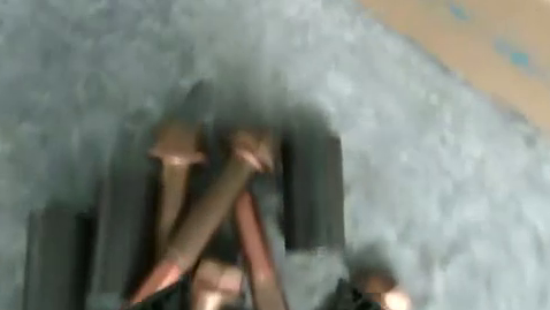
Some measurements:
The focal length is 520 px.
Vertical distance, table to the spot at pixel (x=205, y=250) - 0.0 cm
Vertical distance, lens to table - 16.5 cm
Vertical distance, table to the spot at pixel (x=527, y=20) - 4.3 cm
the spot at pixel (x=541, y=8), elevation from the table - 5.0 cm
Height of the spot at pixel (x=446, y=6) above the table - 2.9 cm
